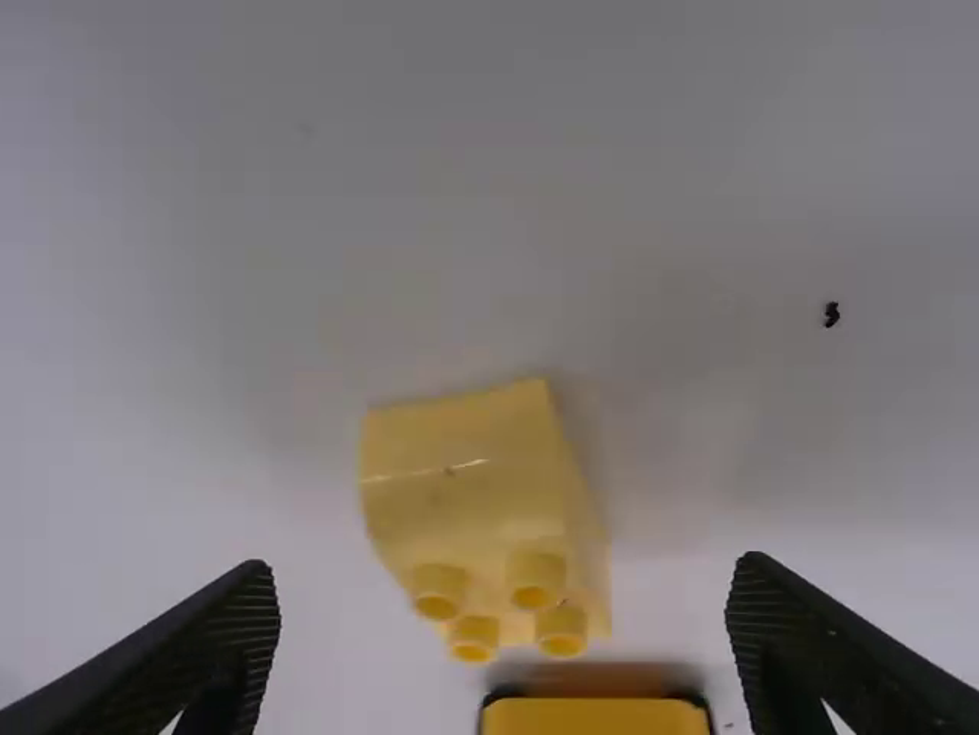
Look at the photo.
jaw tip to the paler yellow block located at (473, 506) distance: 0.7 inches
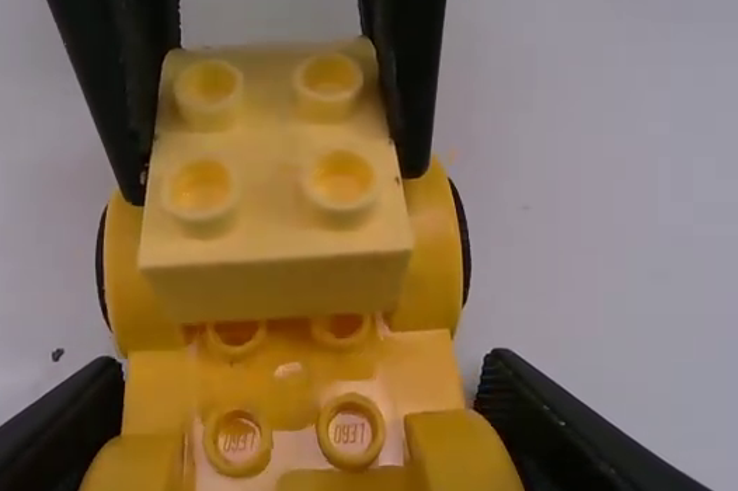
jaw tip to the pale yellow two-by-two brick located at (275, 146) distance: 1.8 inches
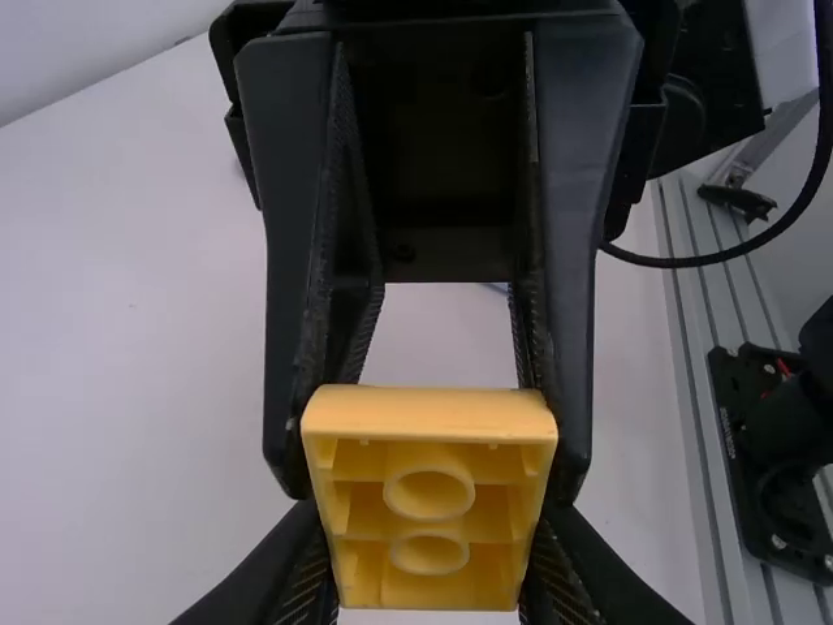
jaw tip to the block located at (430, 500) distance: 0.8 inches
